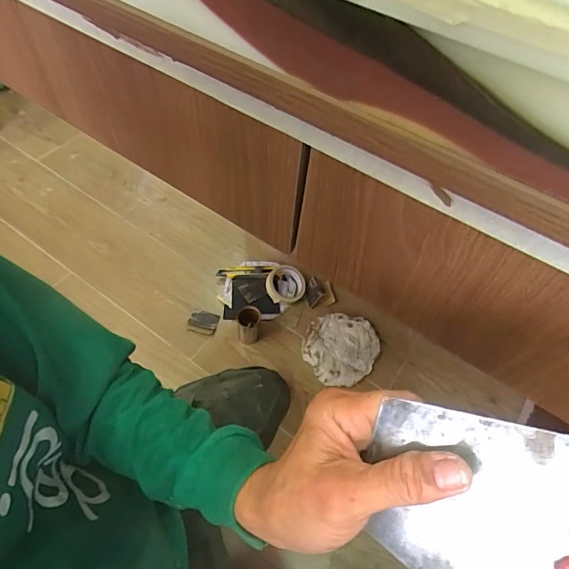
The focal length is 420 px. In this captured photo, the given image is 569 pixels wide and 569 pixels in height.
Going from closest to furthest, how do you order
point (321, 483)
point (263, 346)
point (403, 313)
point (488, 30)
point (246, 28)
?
1. point (488, 30)
2. point (321, 483)
3. point (246, 28)
4. point (403, 313)
5. point (263, 346)

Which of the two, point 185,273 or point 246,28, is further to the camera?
point 185,273

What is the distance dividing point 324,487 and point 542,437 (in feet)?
0.335

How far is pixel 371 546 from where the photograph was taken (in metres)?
0.764

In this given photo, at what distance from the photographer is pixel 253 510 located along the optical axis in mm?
238

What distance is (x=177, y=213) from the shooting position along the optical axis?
122.2 centimetres

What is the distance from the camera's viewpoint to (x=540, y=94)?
0.170 m

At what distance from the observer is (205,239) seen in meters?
1.167

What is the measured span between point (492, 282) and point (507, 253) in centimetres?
2.8

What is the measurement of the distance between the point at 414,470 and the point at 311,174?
20.3cm

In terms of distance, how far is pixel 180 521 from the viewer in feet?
1.661

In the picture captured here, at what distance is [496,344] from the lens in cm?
30.8

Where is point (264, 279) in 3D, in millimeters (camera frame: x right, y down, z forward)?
(-51, -13, 1063)

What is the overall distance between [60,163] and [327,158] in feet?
4.191

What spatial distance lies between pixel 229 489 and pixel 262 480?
0.025m

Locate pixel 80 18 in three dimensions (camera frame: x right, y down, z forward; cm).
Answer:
(-15.9, -20.7, 32.3)

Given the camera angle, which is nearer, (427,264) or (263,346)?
(427,264)

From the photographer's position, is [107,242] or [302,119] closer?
[302,119]

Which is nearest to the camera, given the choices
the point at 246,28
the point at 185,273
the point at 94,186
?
the point at 246,28

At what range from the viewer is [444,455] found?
0.199 meters

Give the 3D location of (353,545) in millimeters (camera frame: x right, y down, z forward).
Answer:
(126, 478, 761)

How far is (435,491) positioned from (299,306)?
2.836ft

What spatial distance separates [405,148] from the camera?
22.8 centimetres
